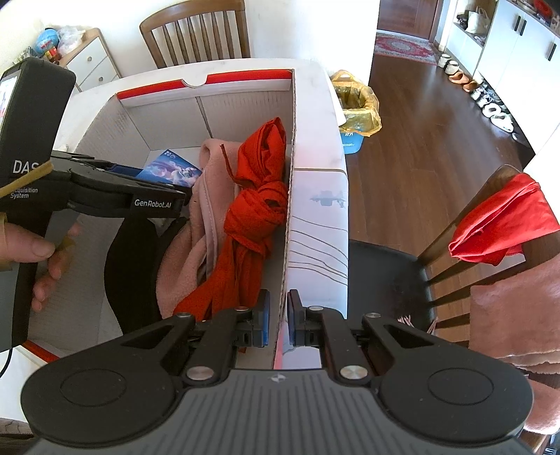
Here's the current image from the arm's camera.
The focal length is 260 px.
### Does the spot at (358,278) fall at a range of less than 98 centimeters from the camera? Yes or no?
yes

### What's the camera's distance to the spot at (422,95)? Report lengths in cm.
144 centimeters

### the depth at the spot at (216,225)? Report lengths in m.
0.21 meters

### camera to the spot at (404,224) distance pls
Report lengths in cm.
103 centimeters

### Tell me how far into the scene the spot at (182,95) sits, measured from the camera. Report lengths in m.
0.23 meters

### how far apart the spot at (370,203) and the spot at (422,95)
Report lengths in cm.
109 centimeters

